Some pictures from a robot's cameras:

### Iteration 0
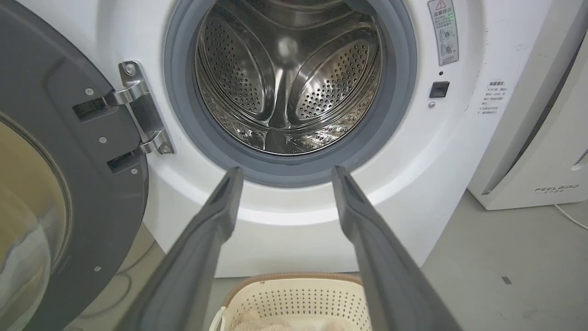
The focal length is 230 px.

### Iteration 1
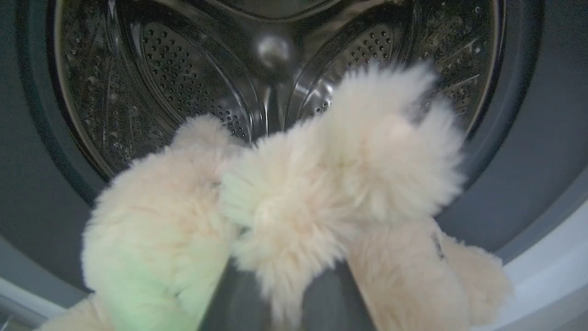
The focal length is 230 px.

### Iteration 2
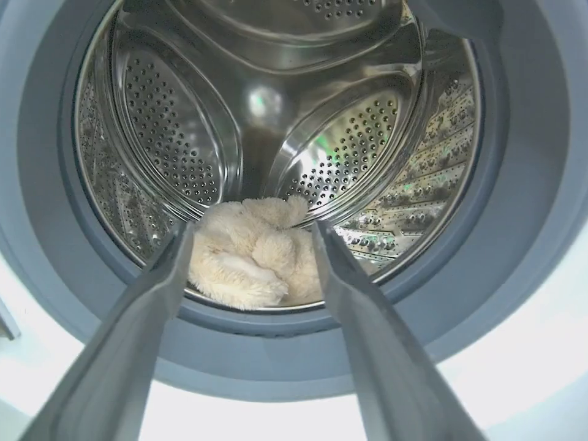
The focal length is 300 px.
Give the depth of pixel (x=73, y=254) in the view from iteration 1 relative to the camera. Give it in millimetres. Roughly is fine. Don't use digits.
One hundred twenty-two millimetres.

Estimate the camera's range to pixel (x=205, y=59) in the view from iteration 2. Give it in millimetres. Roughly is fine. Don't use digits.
Four hundred forty-three millimetres.

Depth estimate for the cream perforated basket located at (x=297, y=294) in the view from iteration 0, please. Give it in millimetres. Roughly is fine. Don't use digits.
Four hundred sixty-nine millimetres.

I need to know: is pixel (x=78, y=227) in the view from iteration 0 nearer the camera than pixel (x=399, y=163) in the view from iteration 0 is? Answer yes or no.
Yes.

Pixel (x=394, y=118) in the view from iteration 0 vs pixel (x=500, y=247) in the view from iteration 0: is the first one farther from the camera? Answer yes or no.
No.

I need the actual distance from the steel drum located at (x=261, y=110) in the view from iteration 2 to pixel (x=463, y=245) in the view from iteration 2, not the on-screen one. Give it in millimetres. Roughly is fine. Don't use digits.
Three hundred eighty-one millimetres.

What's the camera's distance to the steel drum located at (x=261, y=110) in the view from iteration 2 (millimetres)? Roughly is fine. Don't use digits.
Five hundred three millimetres.

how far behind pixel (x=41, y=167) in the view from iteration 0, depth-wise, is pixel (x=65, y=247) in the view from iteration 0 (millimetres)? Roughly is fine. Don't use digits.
Forty-seven millimetres.

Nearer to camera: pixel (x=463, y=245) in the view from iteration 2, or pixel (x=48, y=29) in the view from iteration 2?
Pixel (x=48, y=29) in the view from iteration 2.

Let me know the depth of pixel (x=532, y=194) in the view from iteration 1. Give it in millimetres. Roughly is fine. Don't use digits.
One hundred forty millimetres.

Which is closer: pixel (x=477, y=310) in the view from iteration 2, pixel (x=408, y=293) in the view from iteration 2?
Pixel (x=477, y=310) in the view from iteration 2.

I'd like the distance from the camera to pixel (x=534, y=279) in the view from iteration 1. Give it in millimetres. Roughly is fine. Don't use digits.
One hundred sixty-nine millimetres.

